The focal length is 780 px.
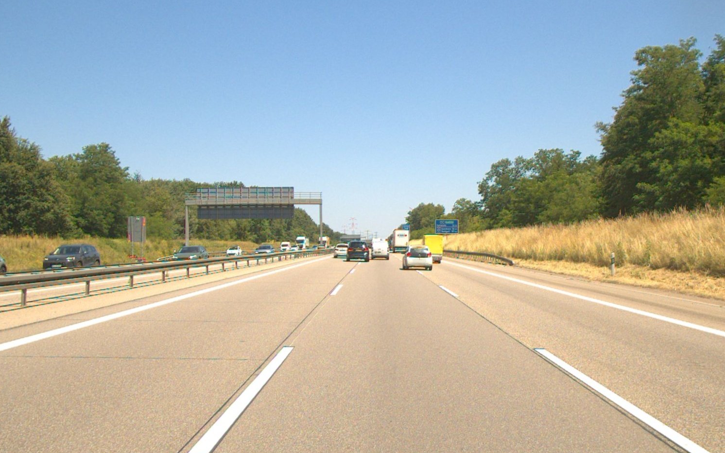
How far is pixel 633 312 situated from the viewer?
17784mm

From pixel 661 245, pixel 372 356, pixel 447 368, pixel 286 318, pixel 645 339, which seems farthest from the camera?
pixel 661 245

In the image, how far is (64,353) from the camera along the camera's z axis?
1061 cm

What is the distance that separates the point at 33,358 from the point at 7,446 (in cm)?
454

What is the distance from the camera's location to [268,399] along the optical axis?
25.2ft

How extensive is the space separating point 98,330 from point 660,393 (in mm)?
9282

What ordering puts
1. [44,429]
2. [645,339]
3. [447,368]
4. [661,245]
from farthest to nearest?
1. [661,245]
2. [645,339]
3. [447,368]
4. [44,429]

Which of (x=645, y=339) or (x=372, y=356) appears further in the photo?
(x=645, y=339)

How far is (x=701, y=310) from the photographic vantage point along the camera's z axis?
61.0ft

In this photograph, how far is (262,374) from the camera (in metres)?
9.01

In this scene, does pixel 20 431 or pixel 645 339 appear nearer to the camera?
pixel 20 431

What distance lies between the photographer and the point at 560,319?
16.0 meters

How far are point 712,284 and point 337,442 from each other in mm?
23435

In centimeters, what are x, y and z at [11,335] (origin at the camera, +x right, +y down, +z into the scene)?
(-555, 165, 1263)

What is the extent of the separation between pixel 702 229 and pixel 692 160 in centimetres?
2714

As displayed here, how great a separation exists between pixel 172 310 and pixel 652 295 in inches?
585

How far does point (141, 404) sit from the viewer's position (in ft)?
24.0

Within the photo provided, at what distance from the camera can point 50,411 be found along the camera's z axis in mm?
7124

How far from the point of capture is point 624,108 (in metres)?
63.4

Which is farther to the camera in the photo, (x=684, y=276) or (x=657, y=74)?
(x=657, y=74)

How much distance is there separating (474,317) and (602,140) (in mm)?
57024

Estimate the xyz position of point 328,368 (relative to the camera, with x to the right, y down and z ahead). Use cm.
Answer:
(-41, 163, 944)

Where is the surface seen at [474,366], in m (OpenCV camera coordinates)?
(1.40, 1.65, 9.66)
